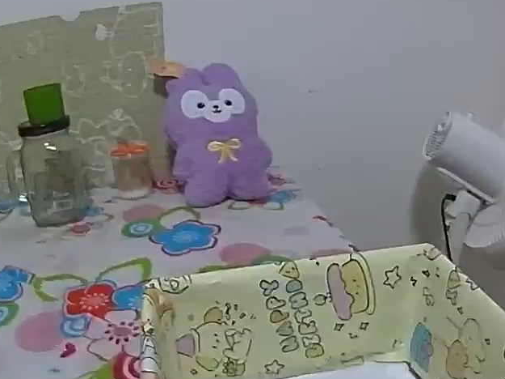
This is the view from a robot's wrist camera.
Q1. To bring the purple plush bunny to the yellow cartoon-print box seen at (292, 317), should the robot move it toward the left or the right side of the image?
A1. right

Q2. Does the purple plush bunny come in wider than 6.3 centimeters?
A2. yes

Q3. Relative to the yellow cartoon-print box seen at (292, 317), is the purple plush bunny farther from or closer to the camera?
A3. farther

Q4. Up or down: where is the purple plush bunny in the image relative to the yellow cartoon-print box seen at (292, 317)?
A4. up

